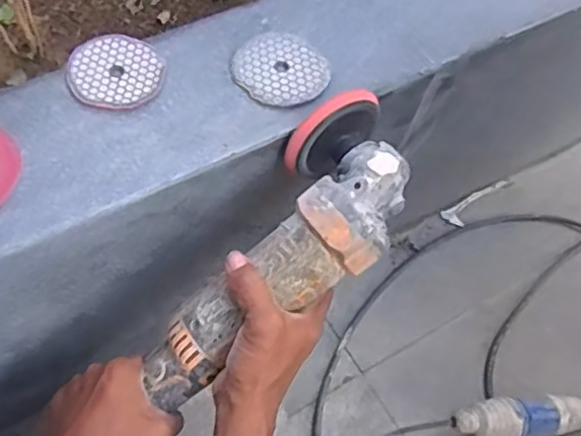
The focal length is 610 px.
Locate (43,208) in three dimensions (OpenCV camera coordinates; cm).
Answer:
(-18.9, -0.7, 44.4)

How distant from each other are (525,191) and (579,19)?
1.338ft

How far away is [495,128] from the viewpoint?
2.656 feet

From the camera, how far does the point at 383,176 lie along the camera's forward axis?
48.8cm

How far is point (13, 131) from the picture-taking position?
0.469m

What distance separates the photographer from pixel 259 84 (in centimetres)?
52.6

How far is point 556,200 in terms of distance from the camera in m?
1.015

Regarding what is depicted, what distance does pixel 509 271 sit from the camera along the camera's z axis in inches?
37.21

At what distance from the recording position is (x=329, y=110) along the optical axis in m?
0.504

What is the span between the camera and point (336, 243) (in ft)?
1.560

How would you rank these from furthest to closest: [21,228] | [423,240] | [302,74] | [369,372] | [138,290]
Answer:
[423,240] > [369,372] > [138,290] > [302,74] > [21,228]

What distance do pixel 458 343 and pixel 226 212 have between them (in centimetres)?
45.6

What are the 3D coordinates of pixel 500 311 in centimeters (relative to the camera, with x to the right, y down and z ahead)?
(28.8, 12.9, 90.7)

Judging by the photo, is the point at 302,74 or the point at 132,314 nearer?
the point at 302,74

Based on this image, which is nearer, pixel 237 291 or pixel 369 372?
pixel 237 291

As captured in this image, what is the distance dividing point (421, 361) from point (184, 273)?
15.10 inches

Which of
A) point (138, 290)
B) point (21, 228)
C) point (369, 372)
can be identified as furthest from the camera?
point (369, 372)

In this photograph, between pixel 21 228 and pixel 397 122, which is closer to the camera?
pixel 21 228

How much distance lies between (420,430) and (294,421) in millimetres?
156

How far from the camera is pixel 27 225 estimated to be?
436 millimetres

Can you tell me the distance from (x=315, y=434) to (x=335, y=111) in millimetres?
449

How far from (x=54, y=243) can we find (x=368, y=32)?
1.129 feet

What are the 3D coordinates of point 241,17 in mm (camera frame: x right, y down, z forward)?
(-47, -192, 571)
